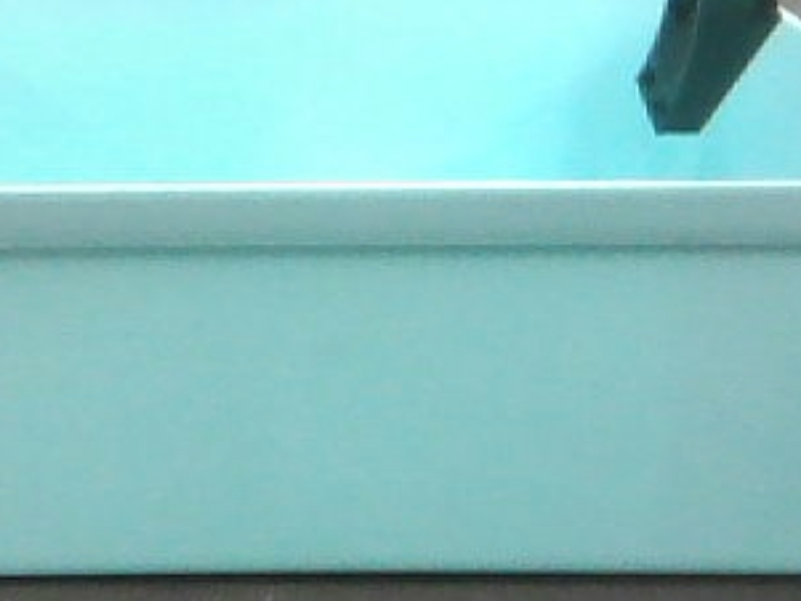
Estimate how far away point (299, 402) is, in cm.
29.0
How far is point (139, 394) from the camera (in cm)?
28.9
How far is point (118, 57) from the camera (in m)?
0.487
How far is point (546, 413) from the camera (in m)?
0.289
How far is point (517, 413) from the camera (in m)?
0.289
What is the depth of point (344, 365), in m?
0.285
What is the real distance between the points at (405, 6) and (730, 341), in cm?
24.4
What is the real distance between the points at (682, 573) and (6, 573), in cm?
15.8
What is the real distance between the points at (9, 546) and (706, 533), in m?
0.161
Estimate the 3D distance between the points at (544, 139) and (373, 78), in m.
0.068
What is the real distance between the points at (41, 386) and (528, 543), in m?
0.116
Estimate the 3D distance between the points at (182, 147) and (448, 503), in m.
0.244
